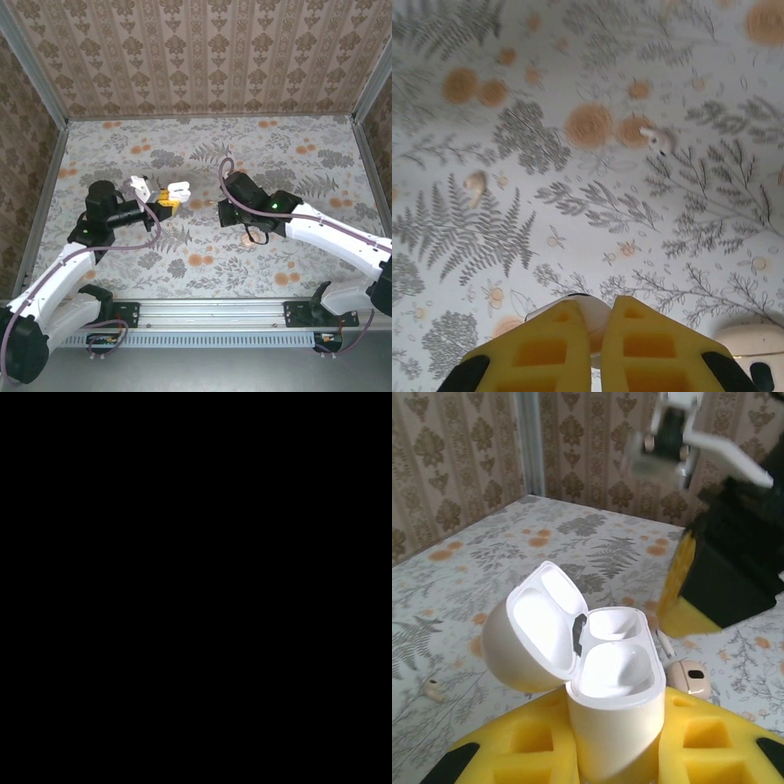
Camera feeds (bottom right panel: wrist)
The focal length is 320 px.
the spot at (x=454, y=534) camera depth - 28.8 inches.
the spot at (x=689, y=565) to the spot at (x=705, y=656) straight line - 10.4 inches.
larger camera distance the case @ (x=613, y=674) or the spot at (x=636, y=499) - The spot at (x=636, y=499).
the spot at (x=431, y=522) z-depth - 26.4 inches.
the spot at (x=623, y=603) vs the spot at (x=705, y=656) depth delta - 3.5 inches.
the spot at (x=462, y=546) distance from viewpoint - 25.2 inches.
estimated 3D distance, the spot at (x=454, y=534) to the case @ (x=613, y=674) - 29.0 inches.
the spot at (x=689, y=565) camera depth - 7.2 inches.
